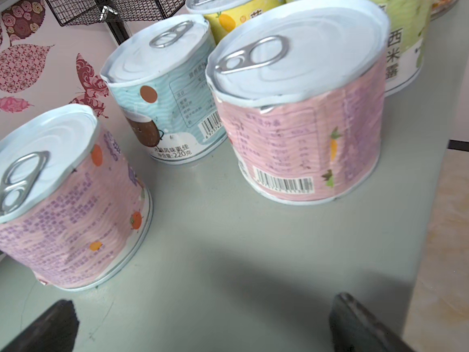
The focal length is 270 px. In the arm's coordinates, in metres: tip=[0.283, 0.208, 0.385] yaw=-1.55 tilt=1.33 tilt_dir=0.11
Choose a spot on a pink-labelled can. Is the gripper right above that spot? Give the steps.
Pink-labelled can: pixel (55, 199)
Spot straight below the gripper: (219, 334)
Gap right in the picture ≈ -0.052 m
Gap up in the picture ≈ 0.036 m
Picture right, in the arm's axes = (cos(yaw), sin(yaw)) = (cos(-1.55), sin(-1.55)) = (0.021, -1.000)
Picture up, in the arm's axes = (-sin(yaw), cos(yaw)) = (1.000, 0.021)
Move = gap right × picture right + gap up × picture up = -0.052 × (0.021, -1.000) + 0.036 × (1.000, 0.021) = (0.035, 0.053) m
Goal = tip + move = (0.283, 0.208) + (0.035, 0.053) = (0.318, 0.261) m
Length of the move = √(0.035² + 0.053²) = 0.064 m
Lined up (within 0.02 m)? 0.064 ≥ 0.02, so no
